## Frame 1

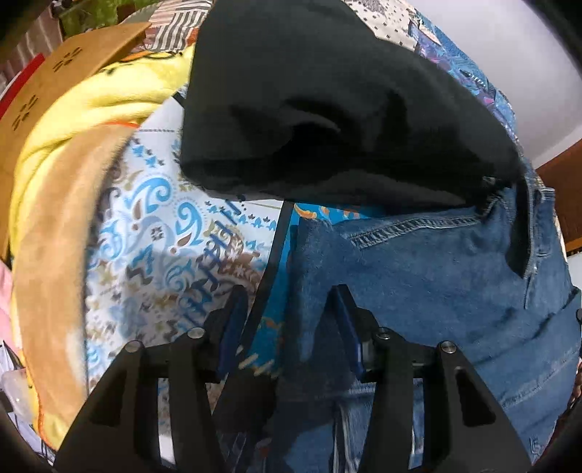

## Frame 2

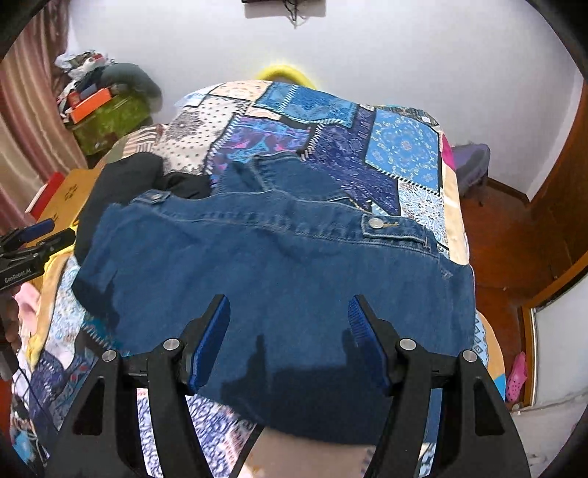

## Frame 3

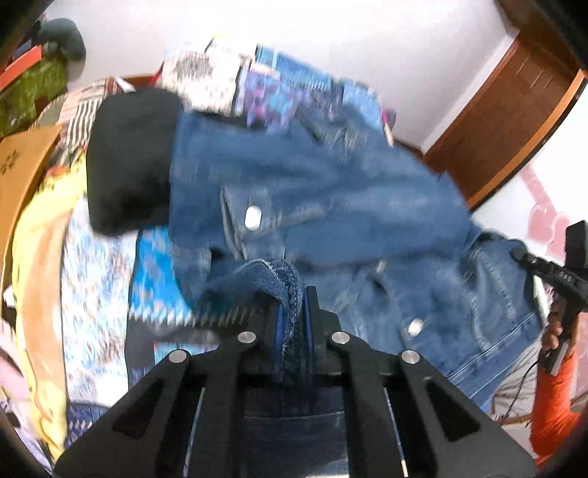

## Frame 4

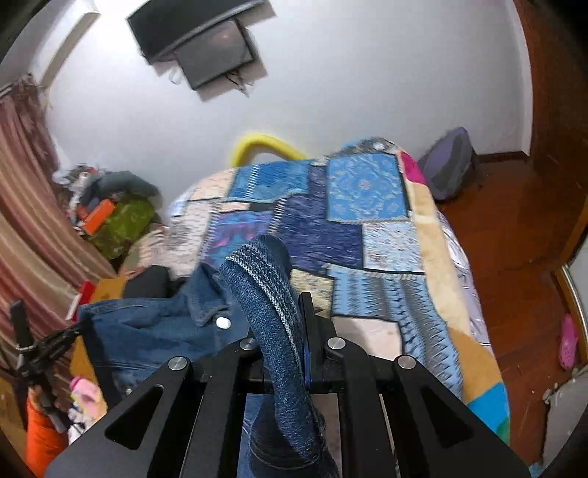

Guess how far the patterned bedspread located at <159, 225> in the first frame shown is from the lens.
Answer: 10.7 centimetres
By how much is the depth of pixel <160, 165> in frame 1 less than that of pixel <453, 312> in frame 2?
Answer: 6.3 centimetres
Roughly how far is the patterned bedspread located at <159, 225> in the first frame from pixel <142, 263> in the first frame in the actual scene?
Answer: 2.3 centimetres
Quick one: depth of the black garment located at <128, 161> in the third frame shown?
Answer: 18.1 centimetres
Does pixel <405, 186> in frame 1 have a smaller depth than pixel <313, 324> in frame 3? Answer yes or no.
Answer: No
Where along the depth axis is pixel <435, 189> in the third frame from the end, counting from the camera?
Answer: 43.3 centimetres
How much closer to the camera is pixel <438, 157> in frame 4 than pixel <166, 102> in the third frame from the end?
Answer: 22.8 centimetres
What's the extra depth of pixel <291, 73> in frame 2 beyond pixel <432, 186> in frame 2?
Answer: 54.9 centimetres
